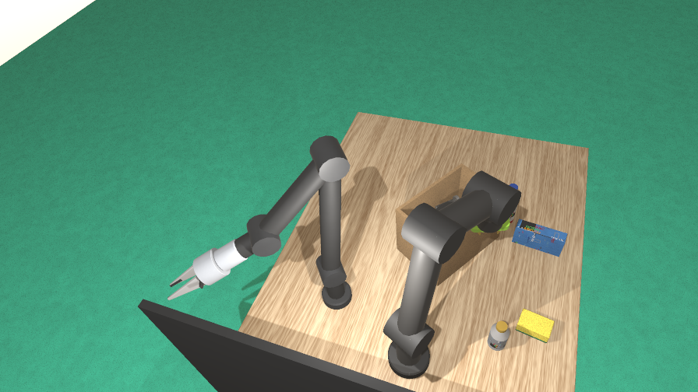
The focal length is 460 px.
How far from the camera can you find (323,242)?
1.249 meters

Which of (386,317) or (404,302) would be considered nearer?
(404,302)

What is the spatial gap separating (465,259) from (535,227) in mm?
254

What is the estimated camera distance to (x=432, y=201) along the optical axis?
1550 mm

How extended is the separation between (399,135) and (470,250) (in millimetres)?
694

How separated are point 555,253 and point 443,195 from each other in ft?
1.350

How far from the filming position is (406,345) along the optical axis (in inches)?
45.88

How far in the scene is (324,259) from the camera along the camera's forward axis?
4.285 feet

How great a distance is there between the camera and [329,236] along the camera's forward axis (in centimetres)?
121.8

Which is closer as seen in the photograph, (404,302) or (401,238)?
(404,302)

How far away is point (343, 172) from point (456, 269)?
0.674 metres

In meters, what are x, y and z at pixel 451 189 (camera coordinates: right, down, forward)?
(0.357, -0.023, 1.588)

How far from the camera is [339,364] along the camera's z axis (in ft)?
4.453

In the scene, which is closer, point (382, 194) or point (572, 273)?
point (572, 273)

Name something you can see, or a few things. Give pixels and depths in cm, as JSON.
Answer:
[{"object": "sponge", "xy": [534, 325], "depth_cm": 133.6}, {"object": "box", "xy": [539, 237], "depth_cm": 150.0}, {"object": "bottle", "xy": [498, 336], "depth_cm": 127.9}]

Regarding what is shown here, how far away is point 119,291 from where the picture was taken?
245.1cm

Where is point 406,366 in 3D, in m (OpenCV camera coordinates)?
(0.163, 0.488, 1.298)

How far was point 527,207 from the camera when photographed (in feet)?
5.488
